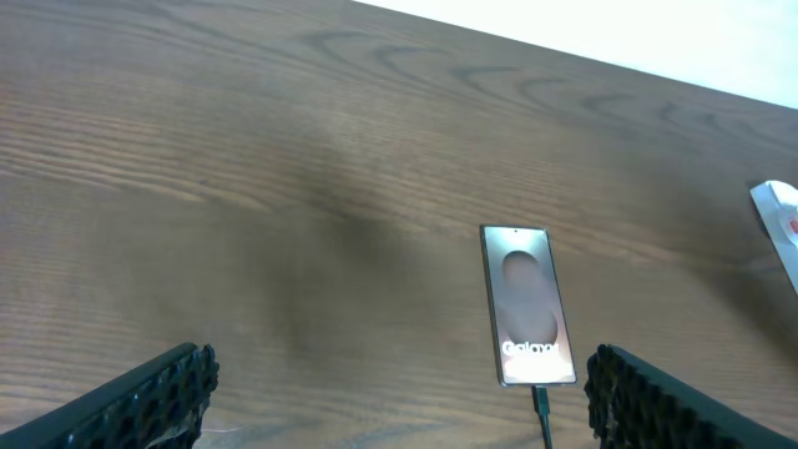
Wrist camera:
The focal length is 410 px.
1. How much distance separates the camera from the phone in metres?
0.400 m
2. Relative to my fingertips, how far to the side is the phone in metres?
0.125 m right
